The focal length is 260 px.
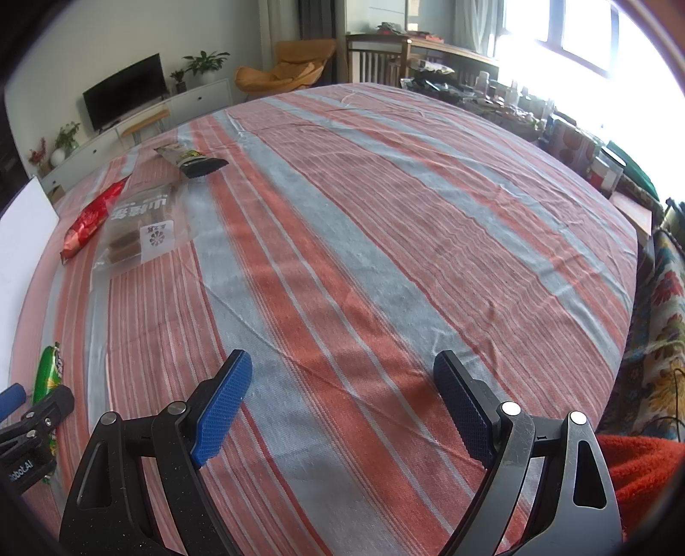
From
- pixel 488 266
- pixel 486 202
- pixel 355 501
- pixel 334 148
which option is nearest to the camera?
pixel 355 501

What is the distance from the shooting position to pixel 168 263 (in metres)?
0.161

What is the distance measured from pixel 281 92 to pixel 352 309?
189.3cm

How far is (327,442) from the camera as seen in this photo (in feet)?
0.314

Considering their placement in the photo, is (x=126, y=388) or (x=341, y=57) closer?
(x=126, y=388)

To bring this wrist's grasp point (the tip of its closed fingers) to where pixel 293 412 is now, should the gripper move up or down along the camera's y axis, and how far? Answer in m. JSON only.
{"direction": "down", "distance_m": 0.020}

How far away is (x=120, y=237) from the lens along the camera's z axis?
0.481 ft

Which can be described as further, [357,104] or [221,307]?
[357,104]

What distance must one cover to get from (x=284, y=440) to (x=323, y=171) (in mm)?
213

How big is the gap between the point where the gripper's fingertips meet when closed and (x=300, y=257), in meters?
0.065

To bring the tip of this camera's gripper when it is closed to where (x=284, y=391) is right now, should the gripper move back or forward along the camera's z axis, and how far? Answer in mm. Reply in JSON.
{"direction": "back", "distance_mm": 19}

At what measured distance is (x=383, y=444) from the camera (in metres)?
0.094

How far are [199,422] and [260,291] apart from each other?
3.55 inches

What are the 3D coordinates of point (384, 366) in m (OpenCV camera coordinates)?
(0.021, 0.039, 0.117)

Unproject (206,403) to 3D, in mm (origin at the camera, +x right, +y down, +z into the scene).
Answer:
(-43, 39, 71)

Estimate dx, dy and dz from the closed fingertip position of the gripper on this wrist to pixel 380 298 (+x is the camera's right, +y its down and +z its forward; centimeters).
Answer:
(2.1, -2.8, 1.1)

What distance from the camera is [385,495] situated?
80mm

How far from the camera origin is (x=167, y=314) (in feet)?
0.443

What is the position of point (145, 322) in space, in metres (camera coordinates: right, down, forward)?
(-0.120, 0.025, 0.131)

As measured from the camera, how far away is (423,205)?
193mm

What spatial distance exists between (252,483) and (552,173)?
0.453m

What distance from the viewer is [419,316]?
13.2 cm

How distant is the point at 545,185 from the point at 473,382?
0.295 meters

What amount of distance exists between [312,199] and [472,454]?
0.192 m

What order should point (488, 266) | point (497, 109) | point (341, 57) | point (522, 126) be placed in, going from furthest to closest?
point (341, 57) > point (497, 109) > point (522, 126) > point (488, 266)

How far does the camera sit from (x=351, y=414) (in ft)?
0.339

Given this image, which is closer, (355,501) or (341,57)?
(355,501)
